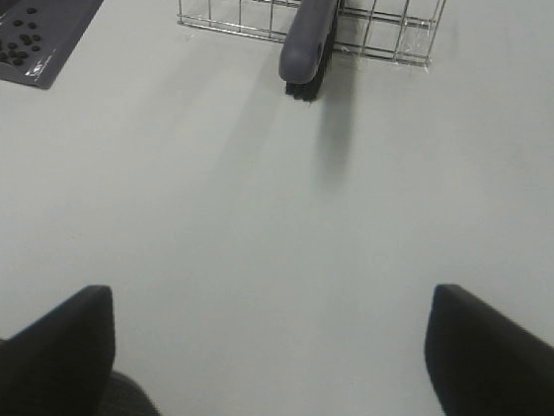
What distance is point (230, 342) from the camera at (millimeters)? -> 353 mm from the camera.
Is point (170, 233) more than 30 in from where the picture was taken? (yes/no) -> No.
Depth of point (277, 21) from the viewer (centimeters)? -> About 59.8 cm.
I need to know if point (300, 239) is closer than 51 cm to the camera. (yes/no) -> Yes.
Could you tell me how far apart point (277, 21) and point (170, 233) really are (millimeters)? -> I'd say 328 mm.
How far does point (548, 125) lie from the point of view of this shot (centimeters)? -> About 51.0 cm from the camera.
